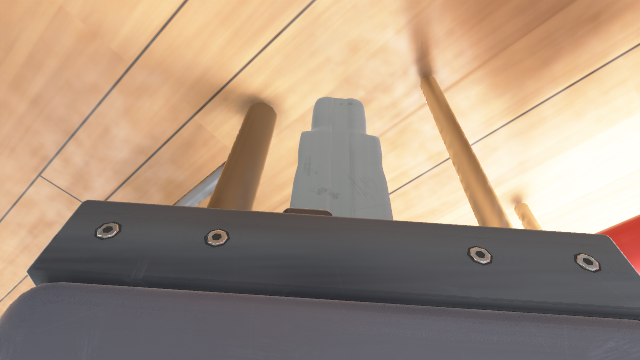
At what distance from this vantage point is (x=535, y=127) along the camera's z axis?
701 millimetres

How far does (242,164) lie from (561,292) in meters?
0.48

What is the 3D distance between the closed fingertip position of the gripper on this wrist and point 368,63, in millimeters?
513

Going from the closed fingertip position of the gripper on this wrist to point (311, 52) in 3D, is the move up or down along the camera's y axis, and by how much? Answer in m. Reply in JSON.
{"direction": "up", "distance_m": 0.187}

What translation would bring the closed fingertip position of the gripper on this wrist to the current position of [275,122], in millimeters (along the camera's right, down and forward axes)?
(-87, -76, 513)

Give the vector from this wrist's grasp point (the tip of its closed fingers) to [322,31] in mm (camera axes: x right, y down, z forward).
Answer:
(-4, -214, 450)

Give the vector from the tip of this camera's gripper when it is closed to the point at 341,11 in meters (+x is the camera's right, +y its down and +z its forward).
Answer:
(0.026, -0.237, 0.430)

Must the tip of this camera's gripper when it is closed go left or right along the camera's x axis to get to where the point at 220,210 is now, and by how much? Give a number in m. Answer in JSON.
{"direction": "left", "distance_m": 0.028}

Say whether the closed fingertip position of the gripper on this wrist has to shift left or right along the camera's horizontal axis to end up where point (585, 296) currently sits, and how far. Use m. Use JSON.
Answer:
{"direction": "right", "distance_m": 0.039}

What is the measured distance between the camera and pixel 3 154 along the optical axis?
78.5 cm

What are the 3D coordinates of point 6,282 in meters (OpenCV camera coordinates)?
(-0.869, 0.284, 1.050)

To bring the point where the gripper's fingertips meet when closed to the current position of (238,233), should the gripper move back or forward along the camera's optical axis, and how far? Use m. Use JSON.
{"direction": "back", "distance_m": 0.088}

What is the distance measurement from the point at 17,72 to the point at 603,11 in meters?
0.98

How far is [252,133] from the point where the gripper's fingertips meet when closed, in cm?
44.0

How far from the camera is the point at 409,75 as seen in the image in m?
0.65

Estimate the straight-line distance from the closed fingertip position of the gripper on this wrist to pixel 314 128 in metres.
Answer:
0.03

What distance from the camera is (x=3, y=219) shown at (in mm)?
900

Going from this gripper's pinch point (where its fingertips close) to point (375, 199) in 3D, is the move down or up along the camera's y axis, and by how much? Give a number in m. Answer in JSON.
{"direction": "down", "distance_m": 0.031}

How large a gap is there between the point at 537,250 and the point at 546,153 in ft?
2.53

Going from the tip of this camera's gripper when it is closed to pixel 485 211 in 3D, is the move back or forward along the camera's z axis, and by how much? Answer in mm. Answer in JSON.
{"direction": "forward", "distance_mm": 204}
